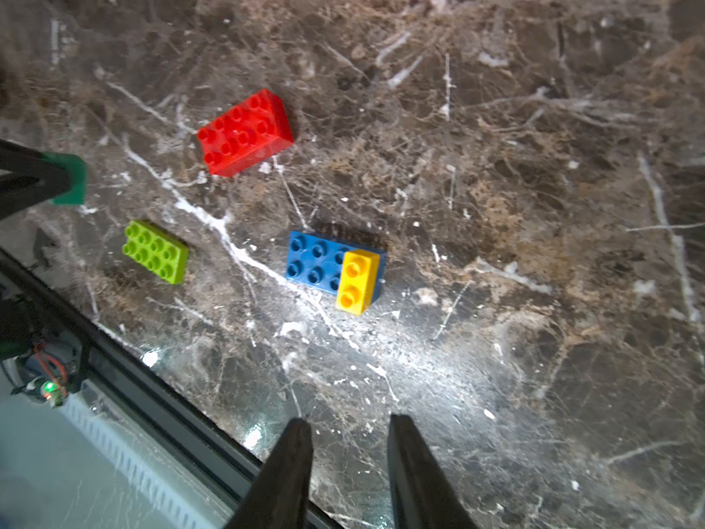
Left or right of the gripper: the lime-green brick near [154, 250]? Use a full sentence.
For alignment with the lime-green brick near [154, 250], the direction of travel is left.
In the wrist view, how should the gripper be shifted to sit in line with the blue brick near [317, 261]? Use a full sentence.
The gripper is lined up with the blue brick near [317, 261] once it moves 1 inch left and 0 inches up.
Question for the scene: gripper goes 11 inches ahead in its facing direction — is the blue brick near [317, 261] still beyond it?
no
Is the gap between the fingertips and the yellow brick near [358, 281] smaller than 4 inches?
yes
